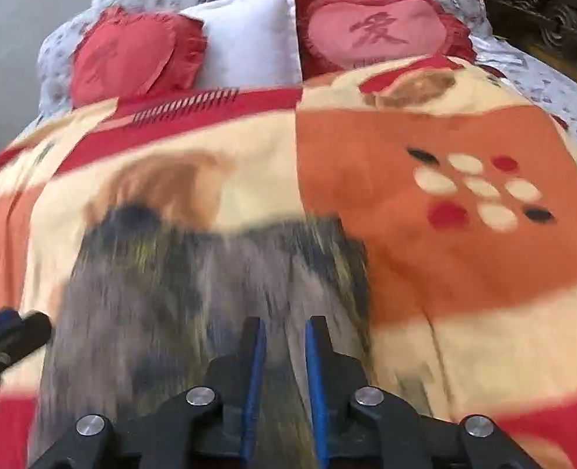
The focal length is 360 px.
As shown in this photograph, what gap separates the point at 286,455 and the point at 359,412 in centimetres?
10.5

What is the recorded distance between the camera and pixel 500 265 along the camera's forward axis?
0.245m

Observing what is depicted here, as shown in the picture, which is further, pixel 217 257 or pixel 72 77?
pixel 72 77

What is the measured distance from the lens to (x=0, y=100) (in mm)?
1099

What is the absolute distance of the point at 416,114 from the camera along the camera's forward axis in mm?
368

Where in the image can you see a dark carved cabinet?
[573, 13]

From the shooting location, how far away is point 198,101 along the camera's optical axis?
441 millimetres

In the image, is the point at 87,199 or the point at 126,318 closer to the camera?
the point at 126,318

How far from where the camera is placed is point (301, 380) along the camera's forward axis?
0.598ft

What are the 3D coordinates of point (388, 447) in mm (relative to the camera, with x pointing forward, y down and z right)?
(61, 43, 20)

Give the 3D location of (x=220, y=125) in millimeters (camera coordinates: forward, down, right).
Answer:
(354, -112, -70)

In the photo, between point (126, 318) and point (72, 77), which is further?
point (72, 77)

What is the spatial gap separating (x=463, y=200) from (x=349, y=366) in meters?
0.232

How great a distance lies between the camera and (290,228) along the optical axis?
0.784 ft

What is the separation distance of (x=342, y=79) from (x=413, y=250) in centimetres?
35.9

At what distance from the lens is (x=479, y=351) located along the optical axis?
222mm

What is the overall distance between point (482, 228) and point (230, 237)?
197 mm

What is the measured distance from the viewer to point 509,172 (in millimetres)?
315
